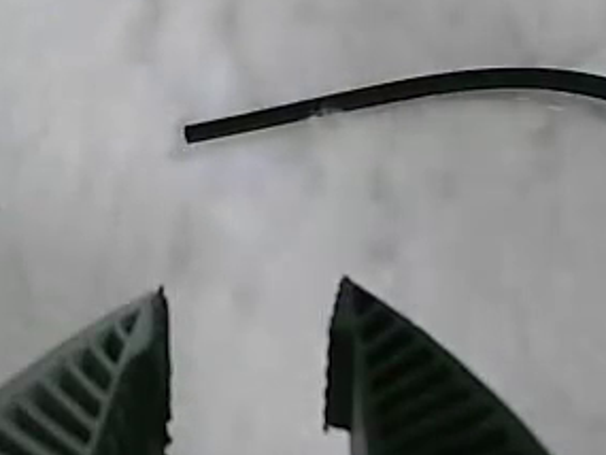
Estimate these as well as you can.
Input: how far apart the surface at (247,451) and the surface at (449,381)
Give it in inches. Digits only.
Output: 2.7
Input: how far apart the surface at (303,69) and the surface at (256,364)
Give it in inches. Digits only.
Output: 2.2
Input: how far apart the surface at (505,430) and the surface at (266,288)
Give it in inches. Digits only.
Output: 3.1
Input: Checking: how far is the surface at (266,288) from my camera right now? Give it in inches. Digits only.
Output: 7.0
